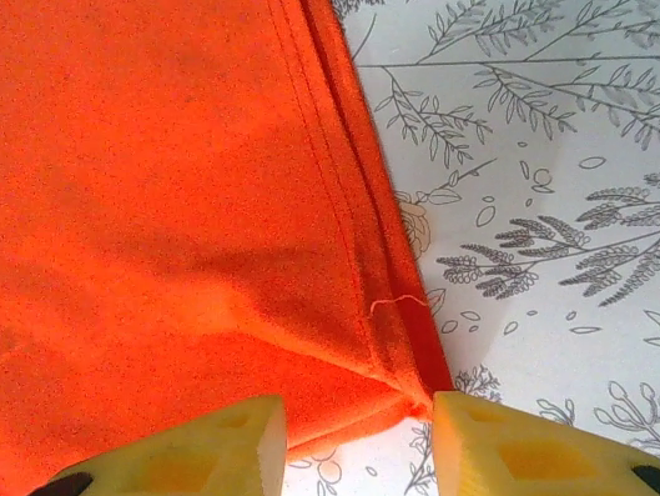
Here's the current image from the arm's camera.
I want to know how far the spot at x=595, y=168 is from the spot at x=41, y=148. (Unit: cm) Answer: 26.6 centimetres
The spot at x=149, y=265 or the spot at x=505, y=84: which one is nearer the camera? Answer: the spot at x=505, y=84
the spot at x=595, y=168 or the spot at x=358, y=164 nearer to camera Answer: the spot at x=595, y=168
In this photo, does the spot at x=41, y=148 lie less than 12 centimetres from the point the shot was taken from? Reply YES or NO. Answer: NO
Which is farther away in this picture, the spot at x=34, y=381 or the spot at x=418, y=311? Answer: the spot at x=34, y=381
